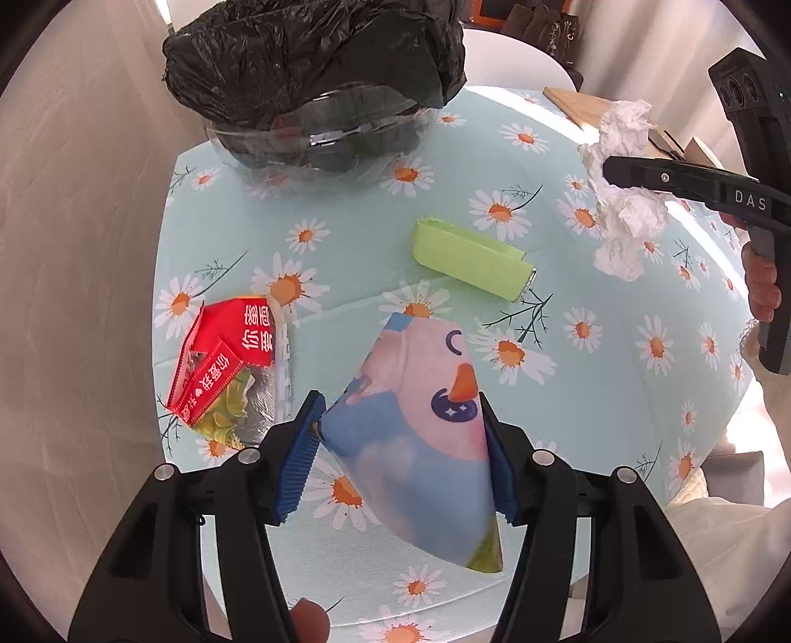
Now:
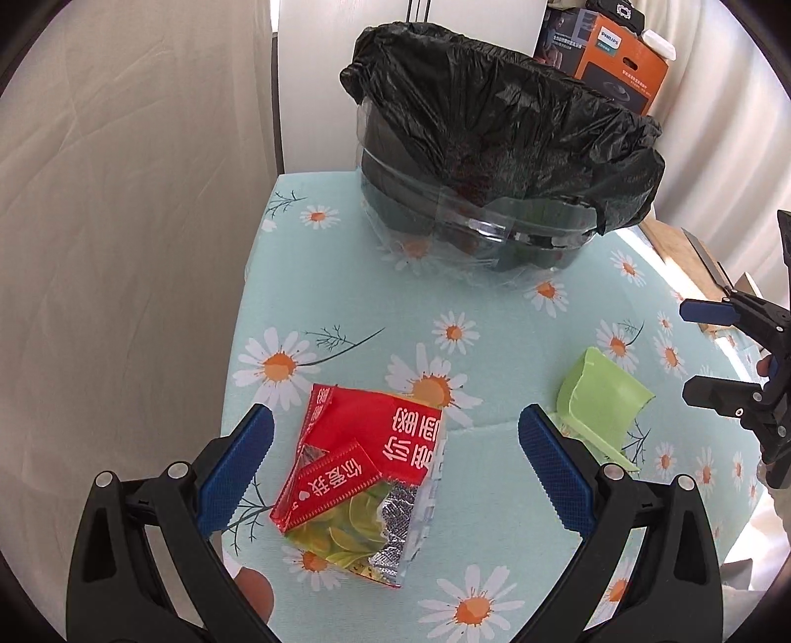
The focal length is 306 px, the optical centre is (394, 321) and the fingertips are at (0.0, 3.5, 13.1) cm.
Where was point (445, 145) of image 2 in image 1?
[223, 101]
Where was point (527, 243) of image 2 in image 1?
[345, 138]
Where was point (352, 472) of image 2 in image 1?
[223, 365]
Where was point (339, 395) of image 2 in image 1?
[211, 309]
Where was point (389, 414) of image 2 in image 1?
[242, 313]
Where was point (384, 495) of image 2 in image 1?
[247, 379]
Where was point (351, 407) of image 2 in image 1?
[219, 315]
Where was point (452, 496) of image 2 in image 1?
[308, 374]
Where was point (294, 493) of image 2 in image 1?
[193, 392]
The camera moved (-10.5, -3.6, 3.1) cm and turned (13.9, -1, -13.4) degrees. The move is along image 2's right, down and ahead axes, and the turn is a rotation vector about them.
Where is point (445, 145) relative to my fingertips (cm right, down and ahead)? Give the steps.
In image 1: (223, 101)
Lens distortion: too large to triangulate
Depth by eye: about 14.1 cm
Right of the camera: about 2.7 cm
Down from the camera: about -9.3 cm
Offset = (right, down, depth) - fingertips = (2.7, -9.3, 14.1) - (0.0, 3.5, 13.1) = (2.7, -12.8, 1.0) cm
Between the fingers? no
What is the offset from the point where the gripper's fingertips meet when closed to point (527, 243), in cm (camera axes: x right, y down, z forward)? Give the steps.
In image 1: (345, 138)
Lens distortion: too large to triangulate
Depth by eye: about 18.9 cm
Right of the camera: about 9.0 cm
Down from the camera: about -5.3 cm
Offset = (right, down, depth) - fingertips = (9.0, -5.3, 18.9) - (0.0, 3.5, 13.1) = (9.0, -8.8, 5.8) cm
Between the fingers? no
